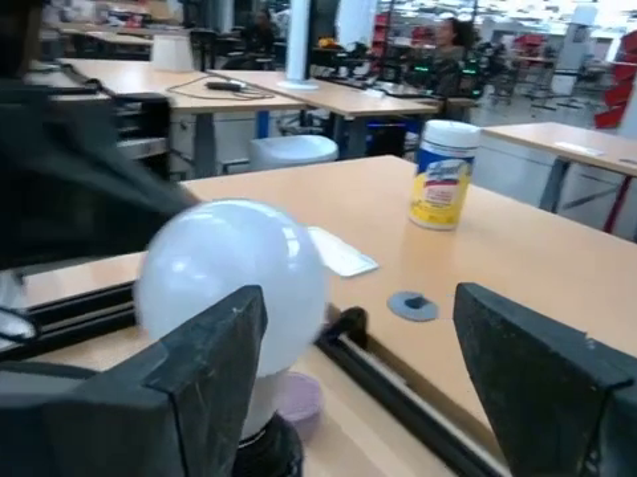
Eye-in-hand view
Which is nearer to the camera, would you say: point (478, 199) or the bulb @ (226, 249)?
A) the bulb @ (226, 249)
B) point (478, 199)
A) the bulb @ (226, 249)

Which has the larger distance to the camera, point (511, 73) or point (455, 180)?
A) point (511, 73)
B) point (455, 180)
A) point (511, 73)

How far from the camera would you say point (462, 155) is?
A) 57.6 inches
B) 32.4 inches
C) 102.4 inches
B) 32.4 inches

